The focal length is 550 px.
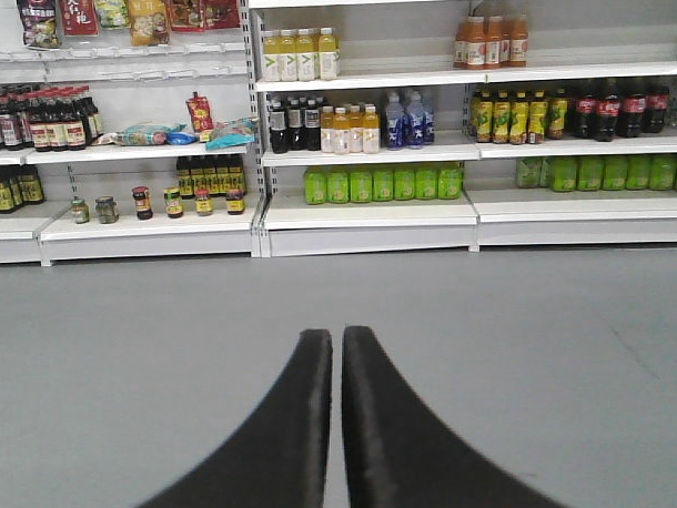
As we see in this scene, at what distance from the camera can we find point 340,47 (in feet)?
7.67

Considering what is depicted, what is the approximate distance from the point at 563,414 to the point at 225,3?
1961 mm

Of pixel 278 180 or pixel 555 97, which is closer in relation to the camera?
pixel 555 97

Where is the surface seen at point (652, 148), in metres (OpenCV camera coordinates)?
(1.241, -0.422, 2.199)

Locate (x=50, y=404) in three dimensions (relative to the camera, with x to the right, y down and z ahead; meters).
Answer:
(-0.812, 0.424, 1.572)

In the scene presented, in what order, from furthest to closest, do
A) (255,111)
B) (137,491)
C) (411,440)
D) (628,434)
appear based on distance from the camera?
(255,111)
(628,434)
(137,491)
(411,440)

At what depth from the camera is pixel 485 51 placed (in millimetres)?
2165

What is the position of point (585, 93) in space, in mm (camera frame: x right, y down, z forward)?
(1025, -668, 2292)

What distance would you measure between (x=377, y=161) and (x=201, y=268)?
0.86 metres

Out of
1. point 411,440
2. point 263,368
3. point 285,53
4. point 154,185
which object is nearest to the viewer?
point 411,440

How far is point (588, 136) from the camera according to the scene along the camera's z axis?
7.494 feet

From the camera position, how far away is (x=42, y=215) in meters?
2.46

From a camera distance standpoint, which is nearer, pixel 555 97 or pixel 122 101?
pixel 555 97

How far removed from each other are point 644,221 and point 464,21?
1.09 metres

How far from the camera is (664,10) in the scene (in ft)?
7.43

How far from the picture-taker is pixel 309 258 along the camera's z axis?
7.675 feet

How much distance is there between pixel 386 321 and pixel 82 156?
1398mm

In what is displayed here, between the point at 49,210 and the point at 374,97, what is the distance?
1572 millimetres

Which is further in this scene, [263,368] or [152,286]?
[152,286]

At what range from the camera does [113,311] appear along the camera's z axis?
2.02 m

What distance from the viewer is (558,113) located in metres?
2.25

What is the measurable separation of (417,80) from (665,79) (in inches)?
43.43

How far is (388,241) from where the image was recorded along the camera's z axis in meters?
2.32
